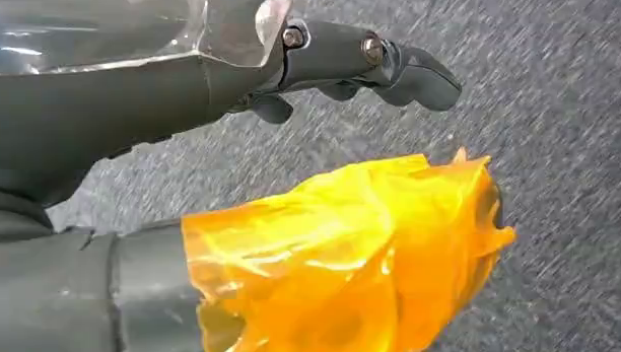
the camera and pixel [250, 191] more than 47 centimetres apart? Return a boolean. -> true
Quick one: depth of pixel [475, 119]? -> That's 65.6 centimetres.
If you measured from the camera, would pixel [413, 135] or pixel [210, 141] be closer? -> Pixel [413, 135] sits closer.
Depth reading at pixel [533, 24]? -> Around 64.2 centimetres.
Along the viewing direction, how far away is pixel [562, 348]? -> 52.5 centimetres from the camera.
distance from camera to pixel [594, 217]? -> It's 54.2 centimetres away.
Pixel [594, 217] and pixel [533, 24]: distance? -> roughly 30.4 centimetres
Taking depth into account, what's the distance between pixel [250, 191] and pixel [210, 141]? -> I get 15.6 centimetres.
